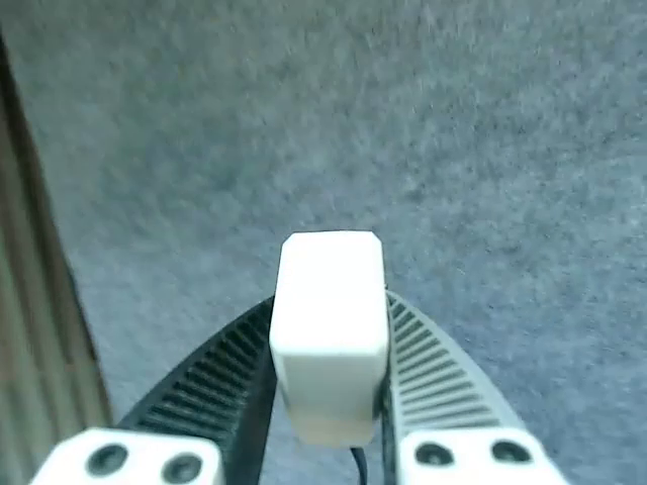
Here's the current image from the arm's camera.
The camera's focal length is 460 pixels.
Of point (332, 118) and point (60, 141), which is a longer way from the camera?
=> Point (60, 141)
Give me the depth of point (579, 67). A rough figure will do.
=> 196 millimetres
Could you estimate how far point (432, 147) is from the camera? A rough figure will do.
=> 226 millimetres
From the camera's viewpoint, is point (523, 399) closer in than point (141, 454)? Answer yes or no.
=> No
Estimate the camera's range to point (358, 49). A rough figure will do.
=> 236 millimetres
What's the distance between point (579, 67) and point (523, 399)? A rough figure will do.
=> 154 millimetres
Give an estimate of the distance between point (141, 454) and point (358, 49). A rough figure will do.
=> 217 millimetres
Point (432, 147) is how far from point (332, 118)? A rough figure will do.
=> 57 millimetres
